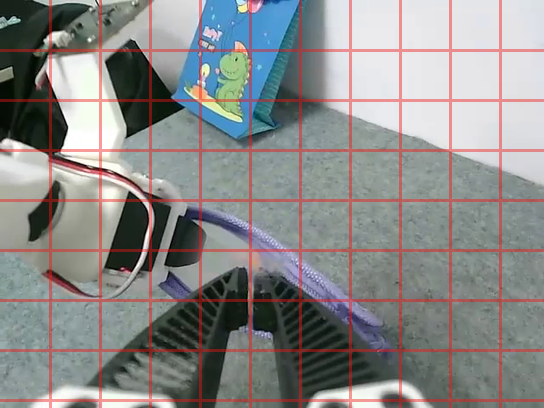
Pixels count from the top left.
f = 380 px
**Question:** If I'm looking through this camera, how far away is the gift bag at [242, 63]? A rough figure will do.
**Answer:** The gift bag at [242, 63] sits about 58 centimeters away.

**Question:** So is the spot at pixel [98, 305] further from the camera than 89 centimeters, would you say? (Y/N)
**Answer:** N

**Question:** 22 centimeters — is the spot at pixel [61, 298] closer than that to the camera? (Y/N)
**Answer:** N

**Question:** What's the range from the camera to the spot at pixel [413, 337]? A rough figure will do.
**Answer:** Estimated at 34 centimeters.

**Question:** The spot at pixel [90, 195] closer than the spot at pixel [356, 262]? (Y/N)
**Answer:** Y

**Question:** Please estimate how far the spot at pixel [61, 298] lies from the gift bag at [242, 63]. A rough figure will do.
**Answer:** Roughly 40 centimeters.

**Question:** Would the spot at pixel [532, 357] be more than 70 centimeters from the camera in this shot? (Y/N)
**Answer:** N

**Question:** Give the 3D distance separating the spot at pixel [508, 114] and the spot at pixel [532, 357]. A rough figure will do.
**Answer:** 27 centimeters

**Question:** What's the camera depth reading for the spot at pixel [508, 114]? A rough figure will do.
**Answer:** Close to 44 centimeters.

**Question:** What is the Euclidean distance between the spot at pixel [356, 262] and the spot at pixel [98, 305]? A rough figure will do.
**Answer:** I'd say 27 centimeters.

